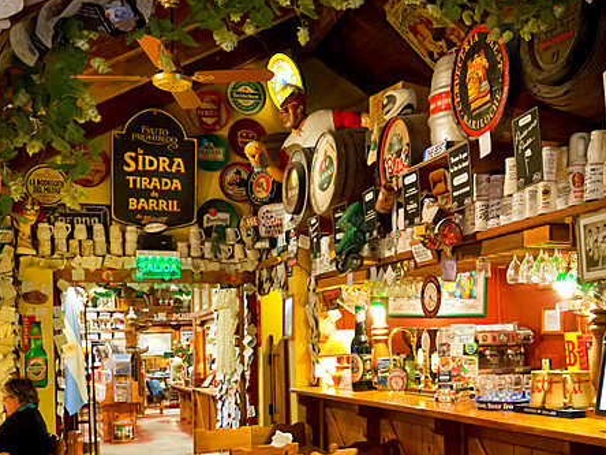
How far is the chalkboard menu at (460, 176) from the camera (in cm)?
463.7
